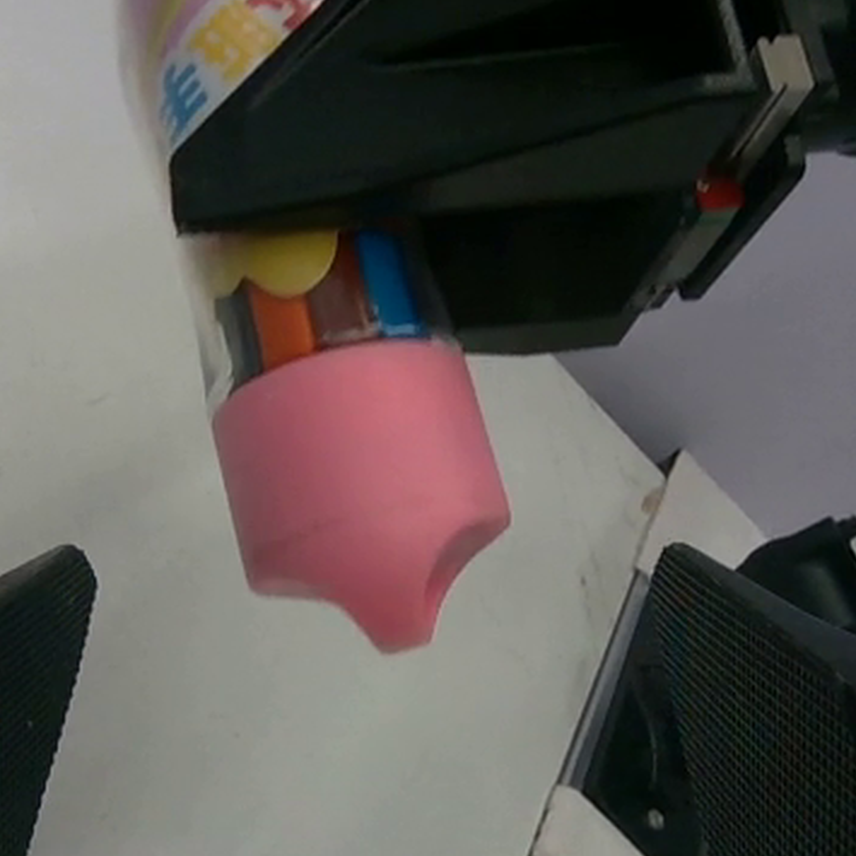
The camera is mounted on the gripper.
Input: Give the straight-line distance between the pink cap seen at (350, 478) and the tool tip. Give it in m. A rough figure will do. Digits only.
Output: 0.03
